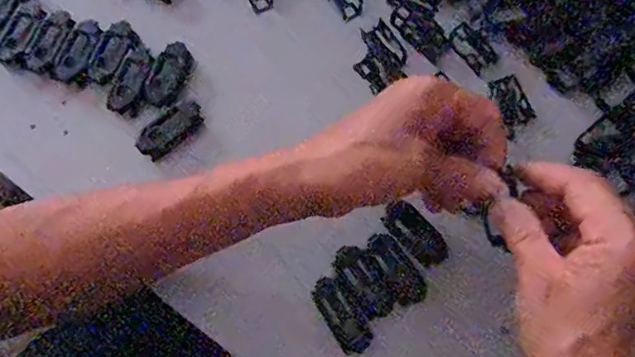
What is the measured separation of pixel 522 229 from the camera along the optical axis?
0.876 feet

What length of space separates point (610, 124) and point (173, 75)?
32.6 centimetres

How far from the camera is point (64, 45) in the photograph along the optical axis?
0.359m

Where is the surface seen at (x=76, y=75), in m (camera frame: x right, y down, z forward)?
(-0.173, -0.074, 0.357)

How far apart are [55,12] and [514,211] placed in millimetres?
344

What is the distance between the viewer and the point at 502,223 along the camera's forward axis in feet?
0.897

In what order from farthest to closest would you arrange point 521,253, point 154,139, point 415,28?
1. point 415,28
2. point 154,139
3. point 521,253

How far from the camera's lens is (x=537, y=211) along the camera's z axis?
0.876 feet

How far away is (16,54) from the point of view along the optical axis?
35.7 cm

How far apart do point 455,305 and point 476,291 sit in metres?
0.016

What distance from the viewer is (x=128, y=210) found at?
262 mm

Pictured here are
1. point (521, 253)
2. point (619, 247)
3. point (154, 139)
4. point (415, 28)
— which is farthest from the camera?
point (415, 28)

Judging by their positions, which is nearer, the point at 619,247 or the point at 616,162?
the point at 619,247

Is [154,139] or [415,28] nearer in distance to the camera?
[154,139]

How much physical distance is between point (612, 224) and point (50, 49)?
371 millimetres

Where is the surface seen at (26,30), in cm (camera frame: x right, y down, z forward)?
(-21.3, -10.9, 36.4)

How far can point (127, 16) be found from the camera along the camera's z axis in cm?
37.1

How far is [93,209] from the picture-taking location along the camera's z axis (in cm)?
26.5

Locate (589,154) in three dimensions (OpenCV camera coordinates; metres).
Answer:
(0.202, -0.017, 0.370)

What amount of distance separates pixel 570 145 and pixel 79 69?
14.34 inches

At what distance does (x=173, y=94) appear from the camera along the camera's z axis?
358 millimetres

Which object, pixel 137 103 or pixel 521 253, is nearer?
pixel 521 253

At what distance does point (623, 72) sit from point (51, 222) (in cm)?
40.8
